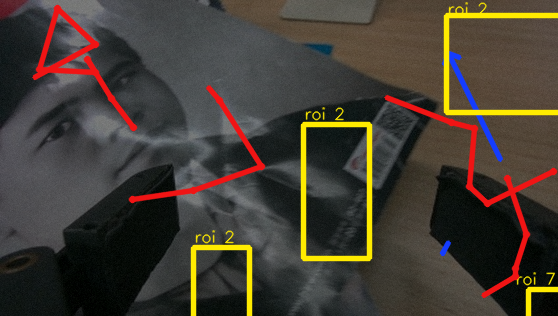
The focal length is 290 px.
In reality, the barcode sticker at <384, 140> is 1.6 cm wide.
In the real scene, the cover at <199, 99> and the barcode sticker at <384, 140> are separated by 8.6 cm, point to point.
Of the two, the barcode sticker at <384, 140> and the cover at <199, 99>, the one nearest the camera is the barcode sticker.
